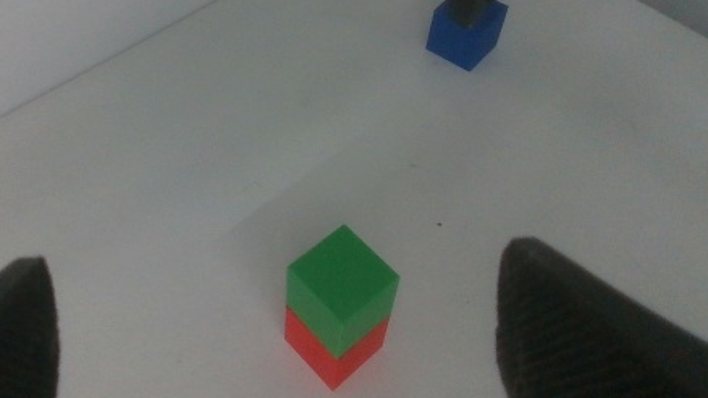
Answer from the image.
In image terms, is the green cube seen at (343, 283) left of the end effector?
no
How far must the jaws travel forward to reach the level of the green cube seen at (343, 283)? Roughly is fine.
The green cube seen at (343, 283): 27 cm.
